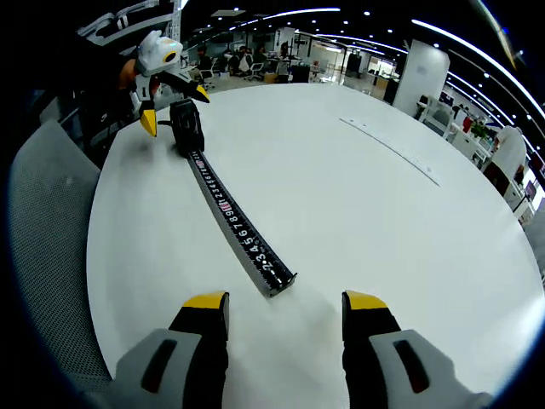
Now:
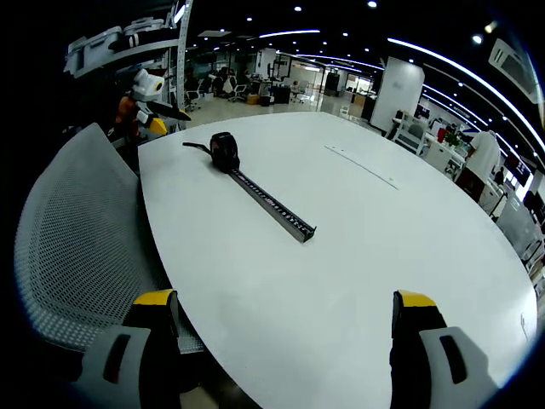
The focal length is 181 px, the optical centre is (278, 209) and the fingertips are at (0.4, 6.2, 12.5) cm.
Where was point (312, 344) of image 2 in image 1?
out of view
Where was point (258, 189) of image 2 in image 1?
[216, 183]
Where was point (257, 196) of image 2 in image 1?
[211, 193]
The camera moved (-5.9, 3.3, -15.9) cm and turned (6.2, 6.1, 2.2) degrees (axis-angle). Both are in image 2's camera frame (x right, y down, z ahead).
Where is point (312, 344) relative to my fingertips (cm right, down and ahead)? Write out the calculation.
In image 1: out of view, so can't triangulate
Estimated depth: about 17.3 cm
Right of the camera: about 4.2 cm
Down from the camera: about 16.6 cm
From the fingertips = (right, down, depth) - fingertips = (4.2, 16.6, 17.3) - (0.4, 6.2, 12.5) = (3.8, 10.4, 4.8) cm
Is that point where the fingertips would close? no
